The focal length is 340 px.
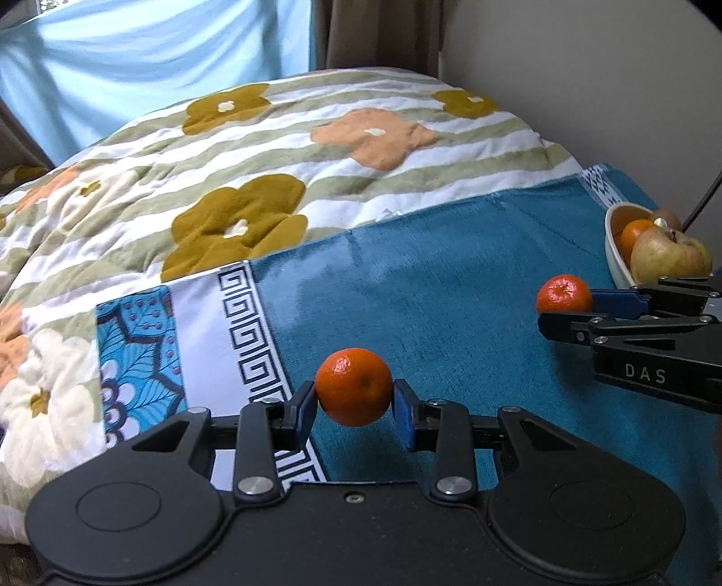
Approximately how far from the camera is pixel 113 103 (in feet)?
2.81

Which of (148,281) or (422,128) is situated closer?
(148,281)

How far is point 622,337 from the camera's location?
115 mm

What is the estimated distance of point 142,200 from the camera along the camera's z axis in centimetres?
59.1

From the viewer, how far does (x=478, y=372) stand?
0.20 meters

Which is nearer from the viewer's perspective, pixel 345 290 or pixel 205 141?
pixel 345 290

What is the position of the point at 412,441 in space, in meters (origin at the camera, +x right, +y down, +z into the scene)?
(0.019, 0.042, 0.103)

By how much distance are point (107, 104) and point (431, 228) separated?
139.1 centimetres

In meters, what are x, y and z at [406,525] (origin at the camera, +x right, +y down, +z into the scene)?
(0.009, 0.039, 0.052)

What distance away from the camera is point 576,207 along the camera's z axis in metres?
0.30

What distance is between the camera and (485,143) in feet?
2.32

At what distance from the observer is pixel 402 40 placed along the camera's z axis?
1.05 metres

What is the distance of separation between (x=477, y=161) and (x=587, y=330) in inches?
25.42

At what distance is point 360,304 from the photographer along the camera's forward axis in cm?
22.4

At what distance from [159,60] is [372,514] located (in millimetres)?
1467

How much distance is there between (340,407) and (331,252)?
0.14 metres

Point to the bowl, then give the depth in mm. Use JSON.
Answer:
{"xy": [612, 244], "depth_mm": 222}

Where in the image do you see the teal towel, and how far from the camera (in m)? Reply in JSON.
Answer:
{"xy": [451, 280], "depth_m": 0.237}

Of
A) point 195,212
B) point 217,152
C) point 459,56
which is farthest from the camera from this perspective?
point 459,56

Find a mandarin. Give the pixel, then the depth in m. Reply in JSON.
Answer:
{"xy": [353, 386], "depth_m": 0.137}
